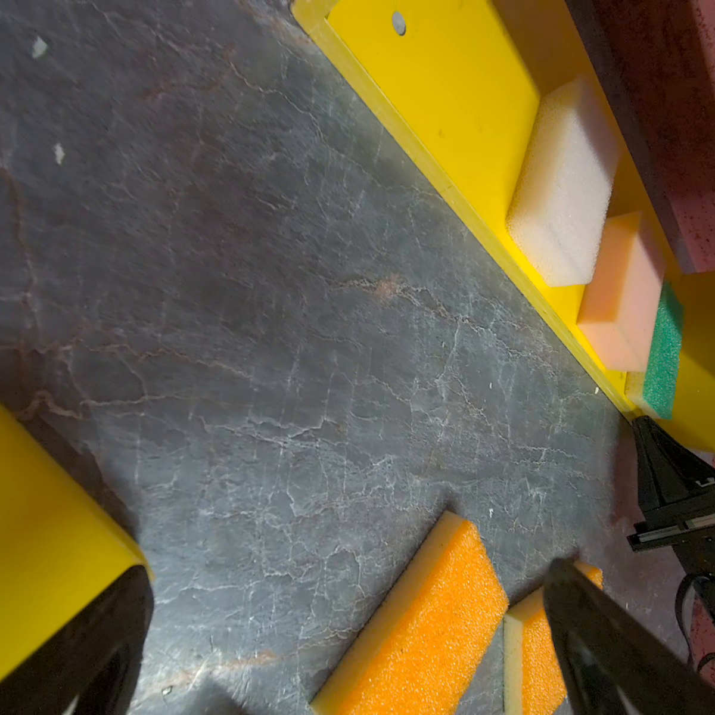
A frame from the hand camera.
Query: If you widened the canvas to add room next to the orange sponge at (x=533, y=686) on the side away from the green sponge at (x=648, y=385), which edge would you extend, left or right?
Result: left
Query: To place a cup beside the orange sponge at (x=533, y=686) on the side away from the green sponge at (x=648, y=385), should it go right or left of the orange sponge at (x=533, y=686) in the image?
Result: left
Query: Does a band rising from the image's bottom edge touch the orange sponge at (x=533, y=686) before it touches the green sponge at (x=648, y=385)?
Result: yes
